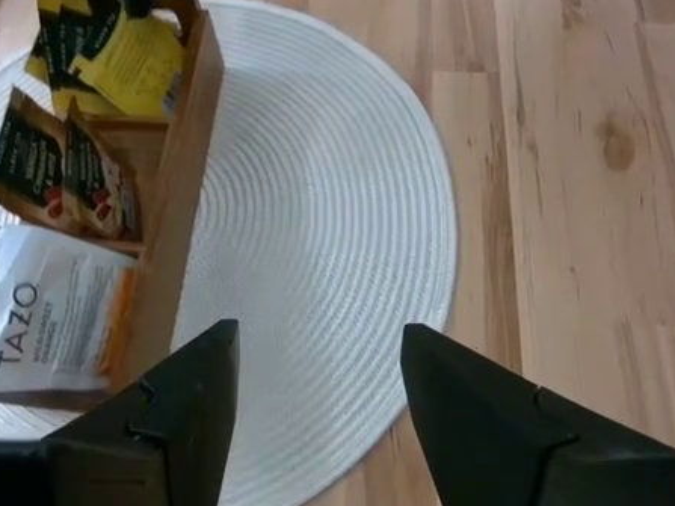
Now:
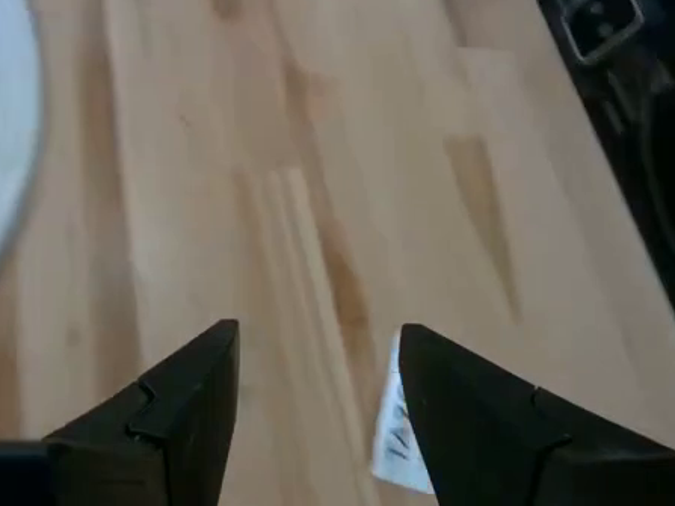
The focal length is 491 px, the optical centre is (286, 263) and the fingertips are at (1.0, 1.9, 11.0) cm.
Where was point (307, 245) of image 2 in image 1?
out of view
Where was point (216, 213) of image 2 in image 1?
[600, 364]
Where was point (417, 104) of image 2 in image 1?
out of view
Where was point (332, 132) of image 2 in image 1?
out of view
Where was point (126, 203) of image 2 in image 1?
[521, 349]
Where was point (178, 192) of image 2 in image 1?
[565, 340]
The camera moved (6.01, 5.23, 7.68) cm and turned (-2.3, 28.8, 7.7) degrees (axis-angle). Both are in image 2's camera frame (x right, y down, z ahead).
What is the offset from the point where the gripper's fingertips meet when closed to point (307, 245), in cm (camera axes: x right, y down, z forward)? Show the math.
In image 1: out of view, so can't triangulate
Depth by eye ≈ 24.2 cm
Right of the camera = (x - centre x) · depth / focal length = (307 - 286) · 24.2 / 491 = 1.0 cm
Down from the camera = (y - centre y) · depth / focal length = (245 - 263) · 24.2 / 491 = -0.9 cm
From the fingertips = (right, down, depth) - fingertips = (1.0, -0.9, 24.2) - (1.0, 1.9, 11.0) = (0.0, -2.8, 13.2) cm
Between the fingers? no
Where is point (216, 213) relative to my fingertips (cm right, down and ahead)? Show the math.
In image 1: (600, 364)
Lens distortion: small
Corrected for the turn = (600, 364) rotated by (2.3, -28.8, -7.7) degrees = (326, 308)
Parallax in x = 326 - 216 = 110 px
Pixels from centre = 326 - 286 = 40 px
Depth = (focal length · move right - pixels from centre · move ahead) / parallax = (491 · 6.01 - 40 · 7.68) / 110 = (2950.91 - 307.2) / 110 = 2643.71 / 110 = 24.0 cm
Right of the camera = (x - centre x) · depth / focal length = (216 - 286) · 24.0 / 491 = -3.4 cm
Down from the camera = (y - centre y) · depth / focal length = (213 - 263) · 24.0 / 491 = -2.4 cm
From the fingertips = (right, down, depth) - fingertips = (-3.4, -2.4, 24.0) - (1.0, 1.9, 11.0) = (-4.4, -4.3, 13.0) cm
Between the fingers? no
